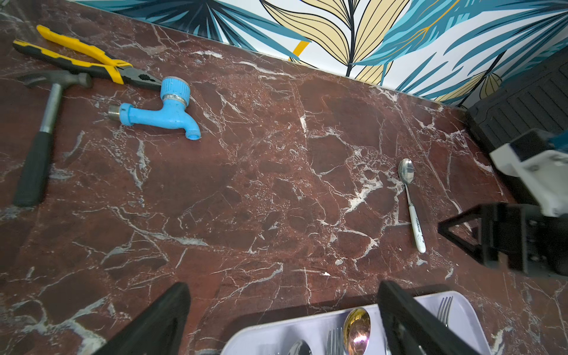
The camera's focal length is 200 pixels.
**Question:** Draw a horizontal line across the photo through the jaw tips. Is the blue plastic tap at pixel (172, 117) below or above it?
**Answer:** above

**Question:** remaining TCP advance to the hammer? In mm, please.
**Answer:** 224

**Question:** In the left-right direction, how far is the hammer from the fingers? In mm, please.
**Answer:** 286 left

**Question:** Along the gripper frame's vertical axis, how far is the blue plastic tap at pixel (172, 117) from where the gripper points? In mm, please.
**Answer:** 33 up

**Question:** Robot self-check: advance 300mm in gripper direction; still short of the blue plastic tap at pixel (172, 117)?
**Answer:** no

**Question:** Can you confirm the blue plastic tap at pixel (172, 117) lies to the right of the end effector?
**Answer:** no

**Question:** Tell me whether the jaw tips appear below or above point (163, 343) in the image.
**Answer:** above

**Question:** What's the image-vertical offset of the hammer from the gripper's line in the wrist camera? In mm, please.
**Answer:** 80 up

